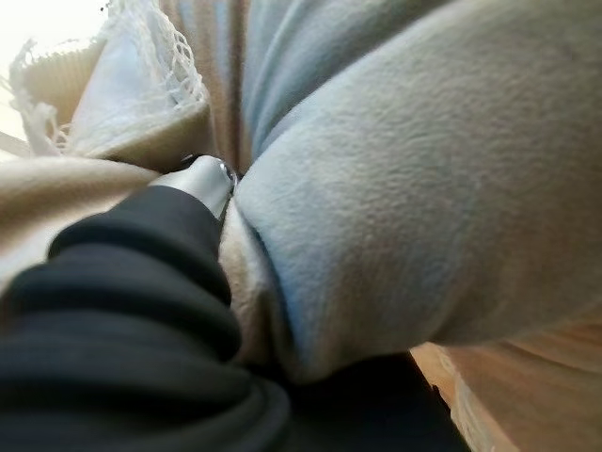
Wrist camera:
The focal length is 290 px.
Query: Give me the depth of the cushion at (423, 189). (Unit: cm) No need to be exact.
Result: Roughly 6cm.
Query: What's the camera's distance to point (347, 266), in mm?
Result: Roughly 62mm.
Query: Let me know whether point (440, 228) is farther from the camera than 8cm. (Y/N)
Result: N.
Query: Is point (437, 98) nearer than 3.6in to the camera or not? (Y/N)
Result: Y.
